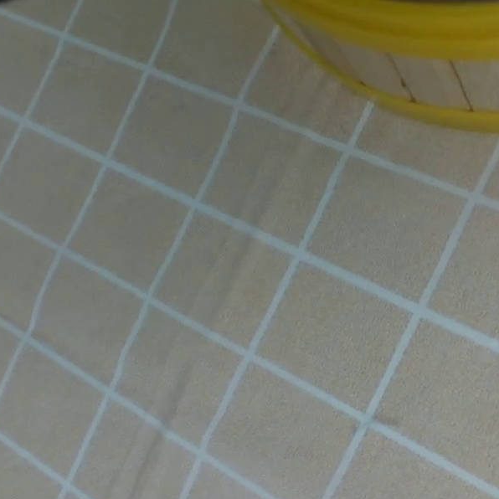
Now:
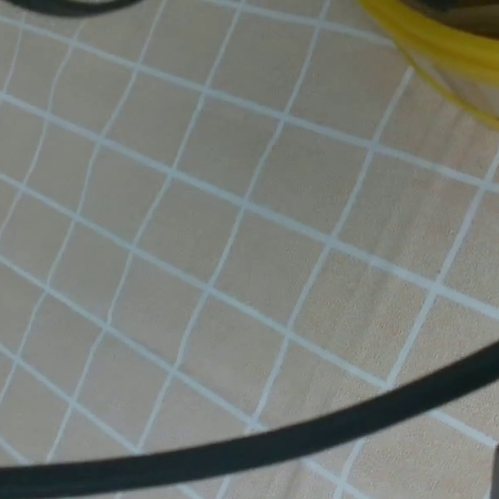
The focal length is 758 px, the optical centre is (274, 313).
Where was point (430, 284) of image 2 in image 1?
[294, 250]
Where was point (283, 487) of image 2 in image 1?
[140, 459]
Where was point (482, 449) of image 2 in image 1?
[340, 415]
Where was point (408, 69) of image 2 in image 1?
[274, 27]
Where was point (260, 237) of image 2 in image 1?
[121, 197]
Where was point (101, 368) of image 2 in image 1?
out of view
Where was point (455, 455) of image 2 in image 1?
[312, 423]
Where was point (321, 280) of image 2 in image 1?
[184, 243]
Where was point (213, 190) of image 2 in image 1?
[71, 145]
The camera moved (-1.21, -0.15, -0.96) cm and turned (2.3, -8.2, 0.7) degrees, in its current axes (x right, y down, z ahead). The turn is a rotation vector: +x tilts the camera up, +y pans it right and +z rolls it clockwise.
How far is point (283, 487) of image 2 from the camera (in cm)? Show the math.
Same point in image 1: (140, 459)
Lens distortion: small
Corrected for the turn = (140, 459) rotated by (-2.3, 8.2, -0.7) degrees = (251, 489)
Disparity in x = 251 − 283 = -32 px
Pixels from centre = 251 − 274 = -23 px
Depth = (focal length × move right − pixels from centre × move ahead) / disparity = (758 × (-1.21) − (-23) × (-0.96)) / (-32) = (-917.18 − 22.08) / (-32) = -939.26 / (-32) = 29.4 cm
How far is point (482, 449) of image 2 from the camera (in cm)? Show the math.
Same point in image 1: (340, 415)
Lens distortion: small
Corrected for the turn = (340, 415) rotated by (-2.3, 8.2, -0.7) degrees = (454, 447)
Disparity in x = 454 − 482 = -28 px
Pixels from centre = 454 − 274 = 180 px
Depth = (focal length × move right − pixels from centre × move ahead) / disparity = (758 × (-1.21) − 180 × (-0.96)) / (-28) = (-917.18 − (-172.8)) / (-28) = -744.38 / (-28) = 26.6 cm
